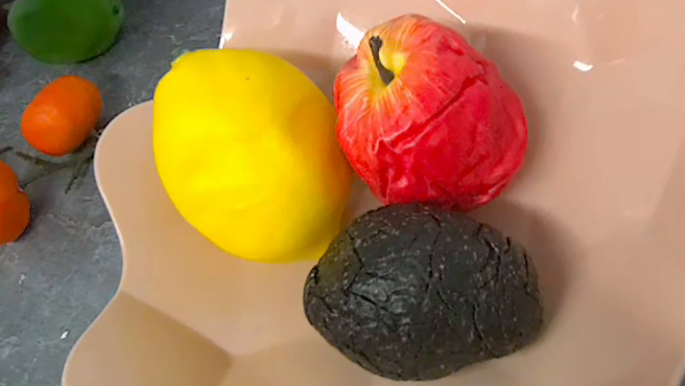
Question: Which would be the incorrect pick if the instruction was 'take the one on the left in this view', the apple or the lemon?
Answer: The apple.

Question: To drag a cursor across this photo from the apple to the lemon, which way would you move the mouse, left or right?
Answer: Left.

